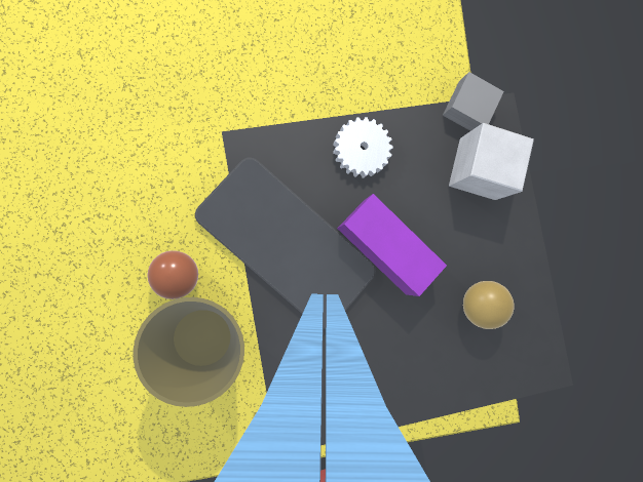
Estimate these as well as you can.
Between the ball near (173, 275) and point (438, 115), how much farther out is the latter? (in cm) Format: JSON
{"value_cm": 8}

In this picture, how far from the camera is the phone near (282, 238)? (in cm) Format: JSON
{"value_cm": 40}

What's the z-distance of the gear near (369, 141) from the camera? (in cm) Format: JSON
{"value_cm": 41}

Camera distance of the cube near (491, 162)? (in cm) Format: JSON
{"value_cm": 39}

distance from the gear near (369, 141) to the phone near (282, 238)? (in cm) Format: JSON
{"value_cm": 12}

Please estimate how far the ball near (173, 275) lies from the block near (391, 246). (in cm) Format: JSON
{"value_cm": 18}

